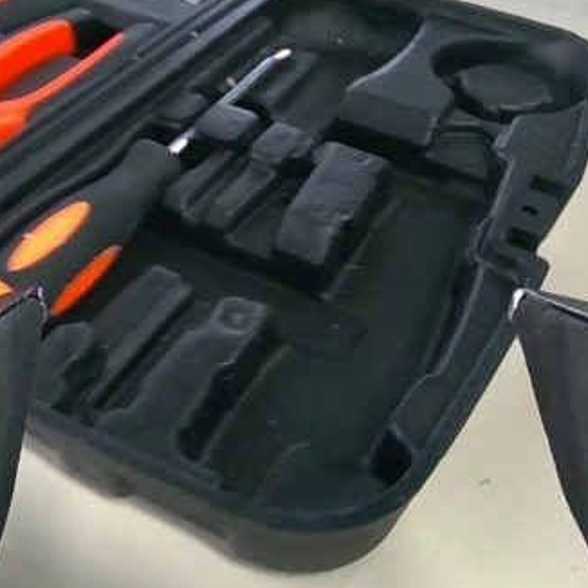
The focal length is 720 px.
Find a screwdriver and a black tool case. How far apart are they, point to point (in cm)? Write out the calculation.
Screwdriver: at (73, 244), depth: about 19.3 cm
Black tool case: at (282, 356), depth: about 19.4 cm
Offset across the image: about 6.4 cm
Depth offset = 19.4 - 19.3 = 0.1 cm
Distance = sqrt(offset across the image^2 + depth offset^2) = sqrt(6.4^2 + 0.1^2) = 6.4 cm
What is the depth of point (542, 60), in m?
0.276
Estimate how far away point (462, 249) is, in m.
0.223
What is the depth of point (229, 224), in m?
0.215
